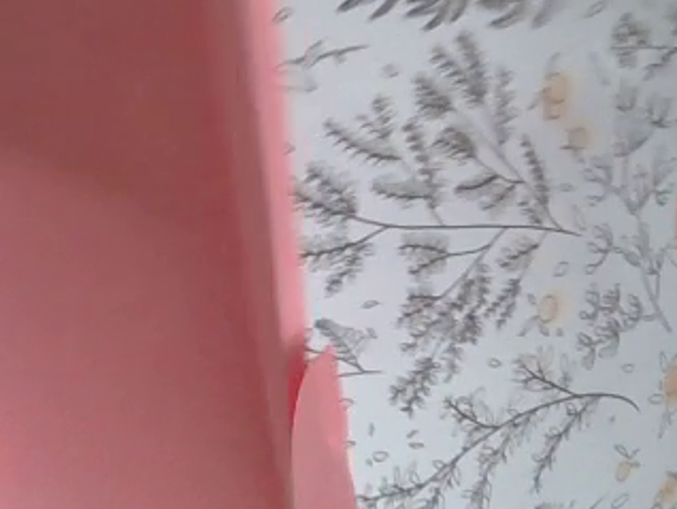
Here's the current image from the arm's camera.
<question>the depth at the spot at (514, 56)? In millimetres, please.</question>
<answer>243mm</answer>
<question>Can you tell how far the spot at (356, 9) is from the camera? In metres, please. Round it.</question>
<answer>0.20m</answer>
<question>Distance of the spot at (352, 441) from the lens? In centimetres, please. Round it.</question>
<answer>23cm</answer>
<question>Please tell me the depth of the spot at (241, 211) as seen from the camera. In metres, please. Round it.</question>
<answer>0.19m</answer>
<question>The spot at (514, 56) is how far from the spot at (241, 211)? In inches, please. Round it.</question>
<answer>4in</answer>
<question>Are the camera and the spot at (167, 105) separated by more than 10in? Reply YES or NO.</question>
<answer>NO</answer>
